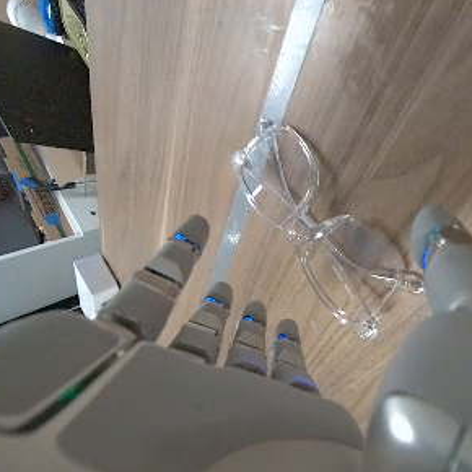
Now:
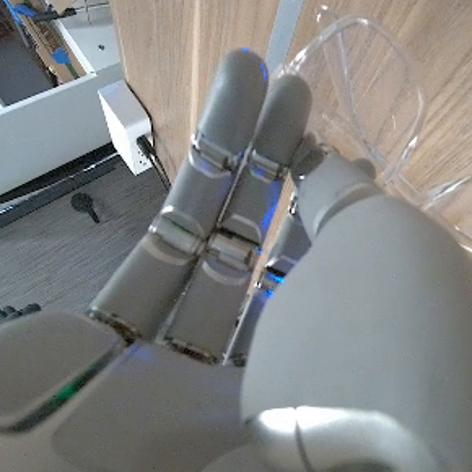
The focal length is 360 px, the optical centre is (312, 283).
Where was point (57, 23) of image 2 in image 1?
[56, 193]
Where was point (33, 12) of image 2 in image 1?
[36, 184]
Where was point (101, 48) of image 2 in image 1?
[92, 213]
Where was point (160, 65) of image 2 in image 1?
[132, 249]
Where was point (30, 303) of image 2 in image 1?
out of view
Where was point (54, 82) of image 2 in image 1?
[41, 239]
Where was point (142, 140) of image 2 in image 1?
[108, 304]
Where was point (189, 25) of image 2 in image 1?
[158, 226]
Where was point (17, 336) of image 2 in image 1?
on the gripper
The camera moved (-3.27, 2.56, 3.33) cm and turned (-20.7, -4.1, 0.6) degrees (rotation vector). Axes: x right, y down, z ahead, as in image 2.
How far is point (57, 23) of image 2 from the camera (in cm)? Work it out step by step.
Match in image 1: (56, 193)
Lens distortion: small, but non-square pixels can throw off triangulation
Depth by eye ~ 138.6 cm
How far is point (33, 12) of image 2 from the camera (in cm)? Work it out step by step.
Match in image 1: (36, 184)
Lens distortion: small, but non-square pixels can throw off triangulation
Depth by eye ~ 138.5 cm
